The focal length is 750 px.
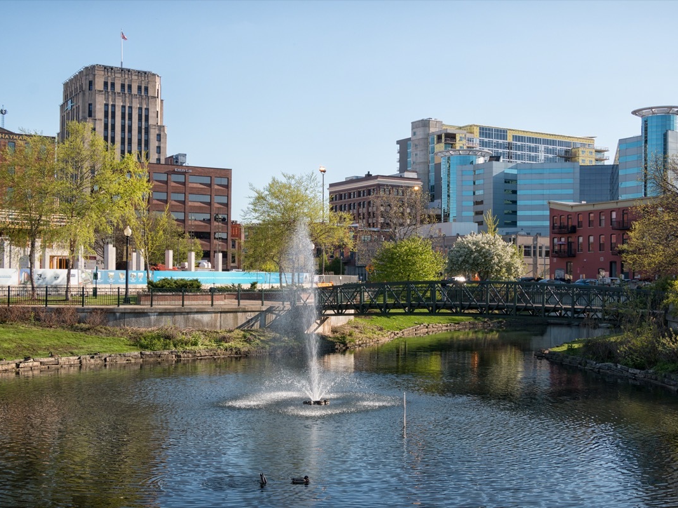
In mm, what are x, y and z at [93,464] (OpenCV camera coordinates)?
(-7677, 6577, 23434)

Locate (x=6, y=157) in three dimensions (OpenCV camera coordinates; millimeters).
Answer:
(-25759, -7460, 58177)

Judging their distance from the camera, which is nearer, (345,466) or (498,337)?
(345,466)

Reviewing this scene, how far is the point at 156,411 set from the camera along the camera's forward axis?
3134 centimetres

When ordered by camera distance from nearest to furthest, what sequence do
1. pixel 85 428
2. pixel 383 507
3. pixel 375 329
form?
pixel 383 507 < pixel 85 428 < pixel 375 329

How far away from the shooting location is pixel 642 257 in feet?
171

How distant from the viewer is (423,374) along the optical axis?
140 ft

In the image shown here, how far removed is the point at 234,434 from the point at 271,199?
45.2 m

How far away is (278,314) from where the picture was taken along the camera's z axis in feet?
184

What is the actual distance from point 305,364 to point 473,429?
19996 millimetres

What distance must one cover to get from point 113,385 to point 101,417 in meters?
7.12

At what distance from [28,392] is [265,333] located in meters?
21.8

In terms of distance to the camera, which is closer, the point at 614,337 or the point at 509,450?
the point at 509,450

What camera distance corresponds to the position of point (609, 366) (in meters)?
43.1

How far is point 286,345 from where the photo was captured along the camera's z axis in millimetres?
52936

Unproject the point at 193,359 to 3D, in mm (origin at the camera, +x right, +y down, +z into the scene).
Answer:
(-9098, 6616, 46934)

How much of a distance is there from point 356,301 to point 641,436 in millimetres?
37016

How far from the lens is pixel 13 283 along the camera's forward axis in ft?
196

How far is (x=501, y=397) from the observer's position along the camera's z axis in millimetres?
35784

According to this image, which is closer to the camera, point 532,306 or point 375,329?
point 532,306

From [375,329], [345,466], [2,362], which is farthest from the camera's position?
[375,329]

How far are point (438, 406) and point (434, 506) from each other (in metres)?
13.8

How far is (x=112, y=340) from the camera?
155 ft
